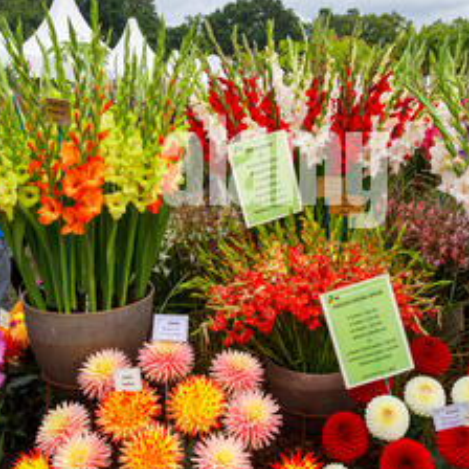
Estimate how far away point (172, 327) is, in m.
1.299
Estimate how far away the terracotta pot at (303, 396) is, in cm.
130.4
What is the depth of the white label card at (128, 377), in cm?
115.4
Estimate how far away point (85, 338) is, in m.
1.313
